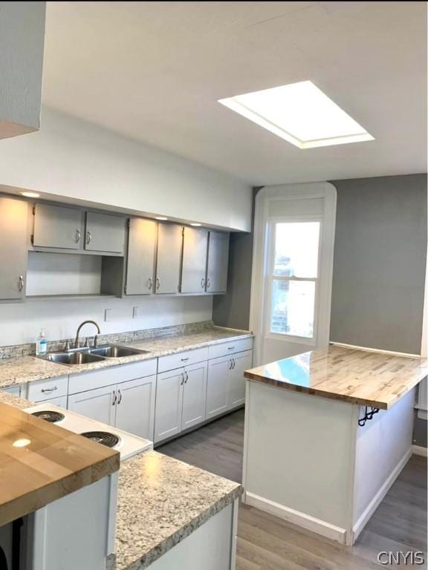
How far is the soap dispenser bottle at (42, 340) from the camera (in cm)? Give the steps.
Endpoints: (41, 328), (41, 356)
Actual size ~ 21.2 cm
Size in pixels = 356 - 328 = 28 px
Focal length ~ 420 px
Distance = focal length * actual size / size in pixels = 420 * 21.2 / 28 = 318.0 cm
